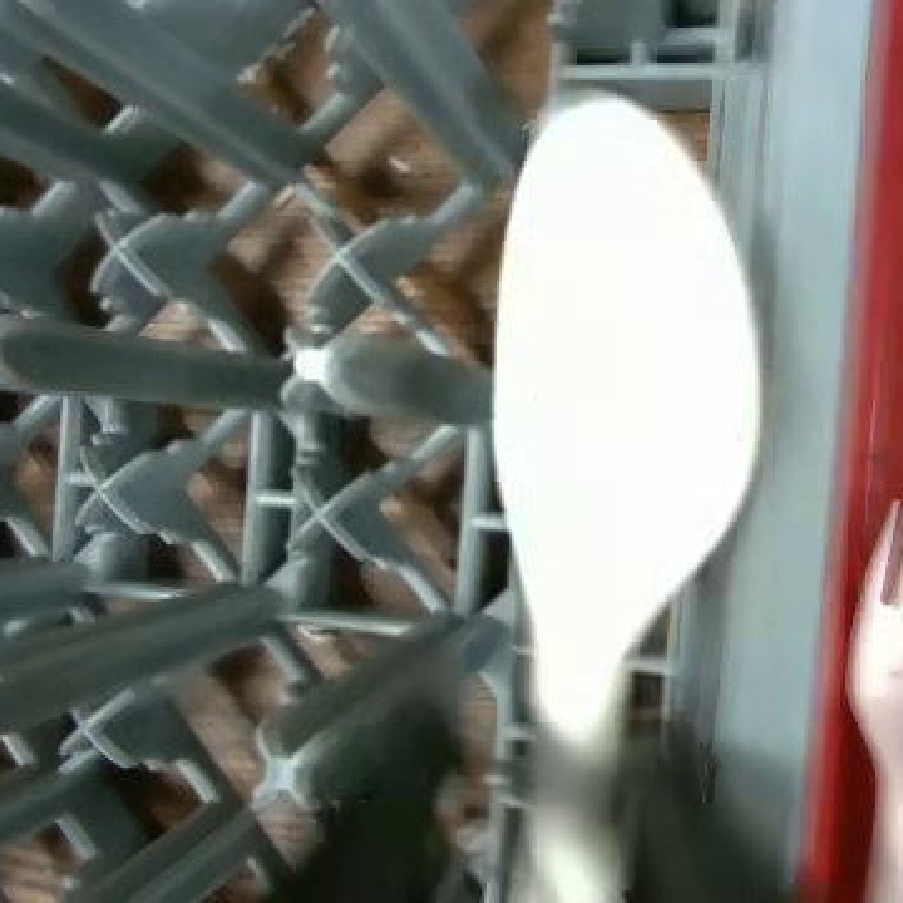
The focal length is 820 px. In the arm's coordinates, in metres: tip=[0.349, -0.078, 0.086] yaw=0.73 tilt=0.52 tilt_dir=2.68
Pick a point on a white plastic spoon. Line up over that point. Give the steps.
White plastic spoon: pixel (628, 430)
Going straight down, the gripper lands at: (618, 613)
Offset right in the picture: about 0.012 m
Offset up in the picture: about 0.036 m
Picture right, in the arm's axes = (cos(yaw), sin(yaw)) = (cos(0.73), sin(0.73)) = (0.745, 0.667)
Picture up, in the arm's axes = (-sin(yaw), cos(yaw)) = (-0.667, 0.745)
Move = offset right * picture right + offset up * picture up = 0.012 * (0.745, 0.667) + 0.036 * (-0.667, 0.745) = (-0.015, 0.035) m
Target = tip + move = (0.349, -0.078) + (-0.015, 0.035) = (0.334, -0.043) m
Length of the move = sqrt((-0.015)^2 + 0.035^2) = 0.038 m
Lined up before moving (within 0.02 m)? 0.038 >= 0.02, so no
